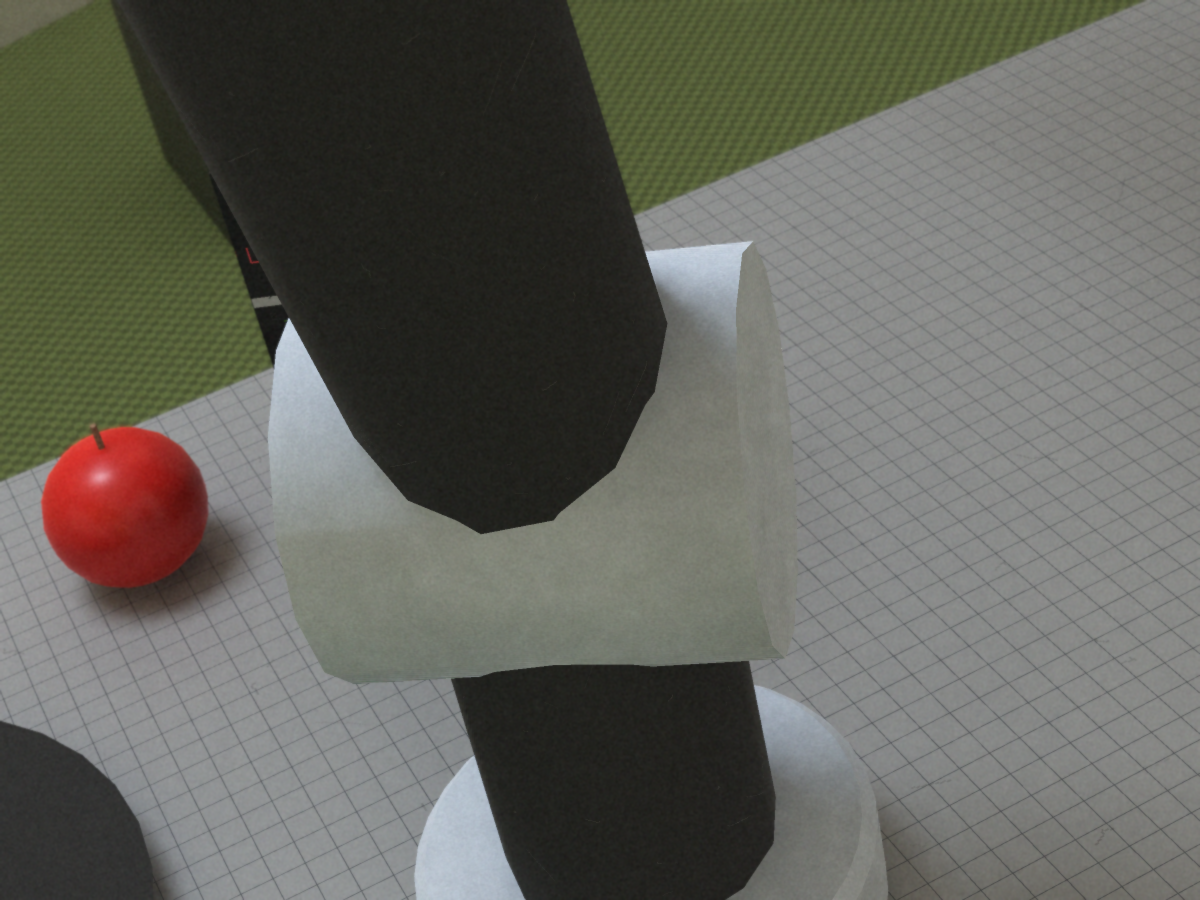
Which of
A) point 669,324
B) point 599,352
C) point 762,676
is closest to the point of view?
point 599,352

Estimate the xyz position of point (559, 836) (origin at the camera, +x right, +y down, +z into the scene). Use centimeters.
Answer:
(-1.1, 10.2, 58.2)

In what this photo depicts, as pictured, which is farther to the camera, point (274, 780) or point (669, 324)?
point (274, 780)

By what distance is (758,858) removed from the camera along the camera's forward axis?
61.0 cm

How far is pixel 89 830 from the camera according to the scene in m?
0.702

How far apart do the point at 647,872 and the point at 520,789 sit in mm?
42

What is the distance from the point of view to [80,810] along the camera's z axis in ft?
2.331

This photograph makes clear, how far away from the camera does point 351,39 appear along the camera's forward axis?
37.6 cm

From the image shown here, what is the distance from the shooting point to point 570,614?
1.690 ft

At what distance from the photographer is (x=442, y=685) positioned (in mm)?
749

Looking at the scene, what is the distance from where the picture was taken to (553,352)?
460 millimetres

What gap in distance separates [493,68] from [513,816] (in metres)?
0.254

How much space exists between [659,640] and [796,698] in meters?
0.200

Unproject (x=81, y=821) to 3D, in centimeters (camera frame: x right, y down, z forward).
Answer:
(-16.6, 11.9, 70.7)

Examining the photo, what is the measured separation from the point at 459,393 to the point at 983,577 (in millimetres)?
327

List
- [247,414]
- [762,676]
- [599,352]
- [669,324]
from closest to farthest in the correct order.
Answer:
[599,352]
[669,324]
[762,676]
[247,414]

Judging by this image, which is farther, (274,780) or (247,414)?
(247,414)

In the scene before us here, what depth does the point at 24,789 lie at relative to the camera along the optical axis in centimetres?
72.6

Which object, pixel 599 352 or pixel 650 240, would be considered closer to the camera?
pixel 599 352

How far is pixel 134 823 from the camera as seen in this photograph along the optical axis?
69.7cm

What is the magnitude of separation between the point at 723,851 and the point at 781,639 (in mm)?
85

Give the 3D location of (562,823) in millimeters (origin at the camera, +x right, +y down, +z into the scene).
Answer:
(-10, 98, 578)

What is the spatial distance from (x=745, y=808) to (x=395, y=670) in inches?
4.48
